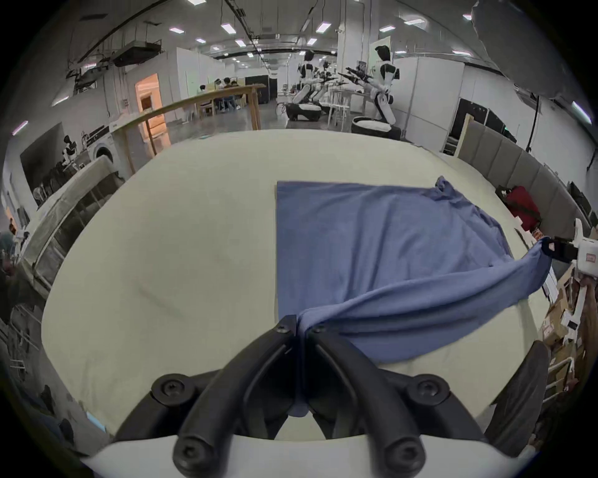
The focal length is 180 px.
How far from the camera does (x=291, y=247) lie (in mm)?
269

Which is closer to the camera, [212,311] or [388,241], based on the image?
[212,311]

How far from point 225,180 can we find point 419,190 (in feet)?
1.722

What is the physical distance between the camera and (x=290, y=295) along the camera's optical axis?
21.7 cm

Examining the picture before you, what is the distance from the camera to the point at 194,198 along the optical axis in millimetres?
373

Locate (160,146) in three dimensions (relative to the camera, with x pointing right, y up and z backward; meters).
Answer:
(-3.188, 2.131, -2.869)

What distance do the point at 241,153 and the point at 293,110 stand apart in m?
3.149

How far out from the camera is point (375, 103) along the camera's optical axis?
1873 mm

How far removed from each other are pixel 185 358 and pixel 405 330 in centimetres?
25.1

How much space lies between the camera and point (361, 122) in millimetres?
2007

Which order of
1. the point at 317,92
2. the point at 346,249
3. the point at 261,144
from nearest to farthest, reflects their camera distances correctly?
the point at 346,249, the point at 261,144, the point at 317,92

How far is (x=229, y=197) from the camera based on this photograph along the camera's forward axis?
1.219 ft

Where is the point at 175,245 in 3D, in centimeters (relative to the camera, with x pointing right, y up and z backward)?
(-22.4, -1.0, -27.1)

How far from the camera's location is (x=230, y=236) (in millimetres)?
287

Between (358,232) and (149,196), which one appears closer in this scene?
(358,232)

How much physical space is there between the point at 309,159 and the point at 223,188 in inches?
11.14

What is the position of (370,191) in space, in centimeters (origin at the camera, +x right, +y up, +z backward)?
(16.4, 10.9, -37.6)

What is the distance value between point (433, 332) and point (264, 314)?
203 mm

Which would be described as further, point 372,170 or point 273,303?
point 372,170

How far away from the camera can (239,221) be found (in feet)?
1.027

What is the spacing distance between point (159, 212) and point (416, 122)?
11.883 feet

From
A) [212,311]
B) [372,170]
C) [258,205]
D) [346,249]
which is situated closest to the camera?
[212,311]

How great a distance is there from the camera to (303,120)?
3.017 m
